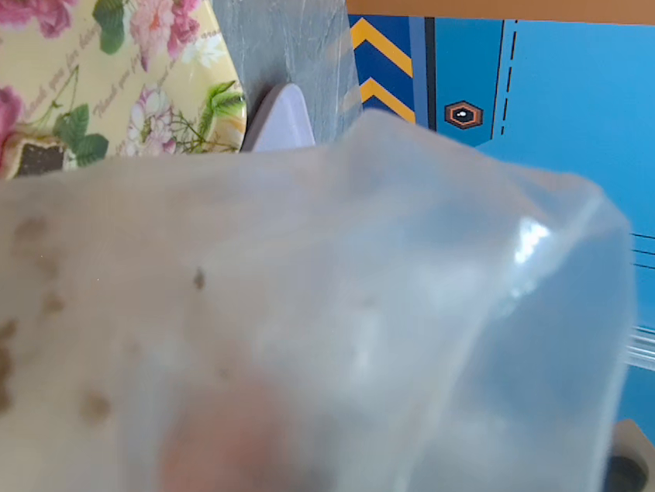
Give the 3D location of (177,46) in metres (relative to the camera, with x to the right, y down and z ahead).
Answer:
(-0.073, -0.090, 0.237)

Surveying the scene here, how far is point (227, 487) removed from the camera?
0.07 m

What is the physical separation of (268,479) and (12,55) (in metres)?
0.15

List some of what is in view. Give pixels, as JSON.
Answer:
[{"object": "bag", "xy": [254, 357]}]

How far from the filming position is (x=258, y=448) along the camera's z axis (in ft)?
0.24

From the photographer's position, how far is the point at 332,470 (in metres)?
0.07

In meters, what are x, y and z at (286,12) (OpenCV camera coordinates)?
(-0.030, -0.155, 0.350)

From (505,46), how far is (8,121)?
18.24 inches

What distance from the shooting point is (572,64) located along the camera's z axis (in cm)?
49.6

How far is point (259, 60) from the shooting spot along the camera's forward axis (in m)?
0.33

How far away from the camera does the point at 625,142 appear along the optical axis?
565mm

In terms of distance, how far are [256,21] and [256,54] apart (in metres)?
0.02

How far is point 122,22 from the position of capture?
19.7 centimetres

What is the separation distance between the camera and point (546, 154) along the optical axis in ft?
2.02

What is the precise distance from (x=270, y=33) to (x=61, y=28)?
0.18 m
